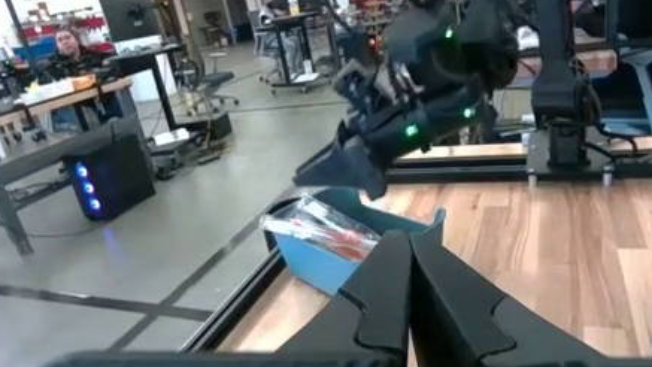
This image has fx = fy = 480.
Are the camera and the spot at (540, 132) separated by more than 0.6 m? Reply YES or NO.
YES.
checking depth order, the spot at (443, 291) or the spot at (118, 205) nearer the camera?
spot at (443, 291)
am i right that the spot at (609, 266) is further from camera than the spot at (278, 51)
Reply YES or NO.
NO.
